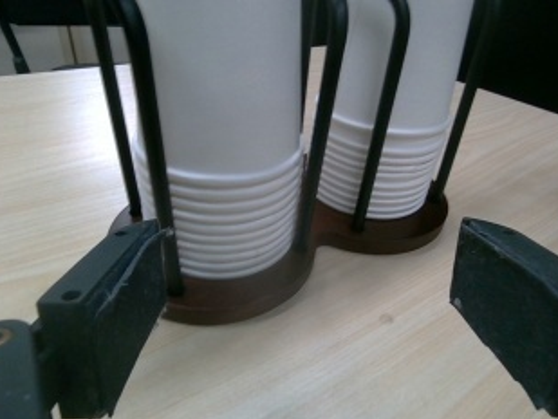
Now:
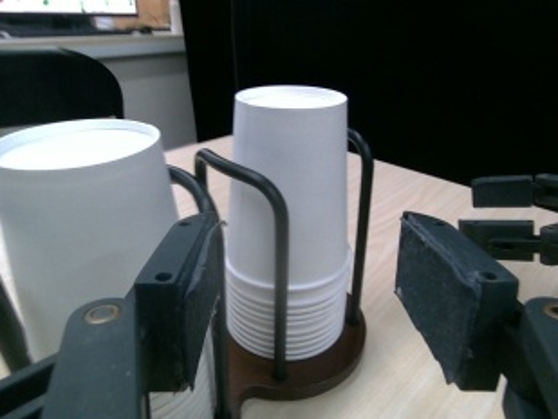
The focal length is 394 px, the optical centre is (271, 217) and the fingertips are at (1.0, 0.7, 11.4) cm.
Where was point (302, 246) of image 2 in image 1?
[412, 85]
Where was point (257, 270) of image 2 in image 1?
[358, 109]
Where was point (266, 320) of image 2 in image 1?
[355, 168]
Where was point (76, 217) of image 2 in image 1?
out of view
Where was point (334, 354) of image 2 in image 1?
[414, 222]
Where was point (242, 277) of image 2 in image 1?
[342, 118]
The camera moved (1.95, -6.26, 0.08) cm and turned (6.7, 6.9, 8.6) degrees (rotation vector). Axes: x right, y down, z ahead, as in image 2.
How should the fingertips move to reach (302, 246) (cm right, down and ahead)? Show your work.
Match in image 1: (412, 85)
Lens distortion: small
With the camera's turn undone = (412, 85) rotated by (-6.7, -6.9, -8.6) degrees = (341, 123)
Parallax in y = 123 - 246 = -123 px
Pixels from centre = 123 - 217 = -94 px
Depth = (focal length * move down - pixels from centre * move ahead) / parallax = (394 * (-6.26) - (-94) * 0.08) / (-123) = (-2466.44 - (-7.52)) / (-123) = -2458.92 / (-123) = 20.0 cm
Right of the camera = (x - centre x) * depth / focal length = (302 - 271) * 20.0 / 394 = 1.6 cm
Down from the camera = (y - centre y) * depth / focal length = (246 - 217) * 20.0 / 394 = 1.5 cm
From the fingertips = (right, down, depth) - fingertips = (1.6, 1.5, 20.0) - (1.0, 0.7, 11.4) = (0.6, 0.8, 8.6) cm
Would the fingertips close on that exact spot? no
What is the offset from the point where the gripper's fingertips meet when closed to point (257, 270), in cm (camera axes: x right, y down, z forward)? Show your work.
Match in image 1: (358, 109)
Lens distortion: small
With the camera's turn undone = (358, 109) rotated by (-6.7, -6.9, -8.6) degrees = (295, 151)
Parallax in y = 151 - 270 = -119 px
Pixels from centre = 151 - 217 = -66 px
Depth = (focal length * move down - pixels from centre * move ahead) / parallax = (394 * (-6.26) - (-66) * 0.08) / (-119) = (-2466.44 - (-5.28)) / (-119) = -2461.16 / (-119) = 20.7 cm
Right of the camera = (x - centre x) * depth / focal length = (257 - 271) * 20.7 / 394 = -0.7 cm
Down from the camera = (y - centre y) * depth / focal length = (270 - 217) * 20.7 / 394 = 2.8 cm
From the fingertips = (right, down, depth) - fingertips = (-0.7, 2.8, 20.7) - (1.0, 0.7, 11.4) = (-1.7, 2.1, 9.3) cm
Would the fingertips close on that exact spot? no
